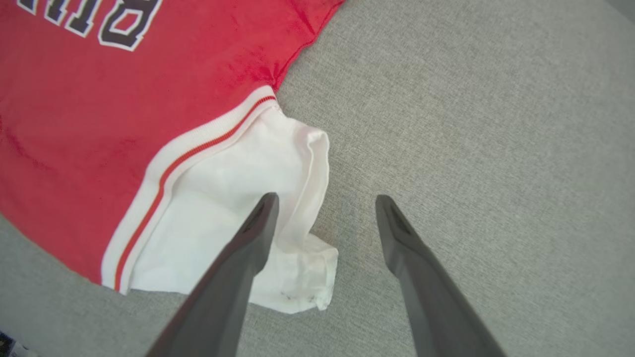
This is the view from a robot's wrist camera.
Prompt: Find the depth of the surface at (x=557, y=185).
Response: Around 167mm.

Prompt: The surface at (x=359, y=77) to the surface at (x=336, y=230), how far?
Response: It comes to 99mm.

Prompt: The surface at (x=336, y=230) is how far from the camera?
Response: 153mm from the camera.

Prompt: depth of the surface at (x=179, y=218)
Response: 142mm, roughly.

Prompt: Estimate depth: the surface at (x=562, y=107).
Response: About 172mm from the camera.

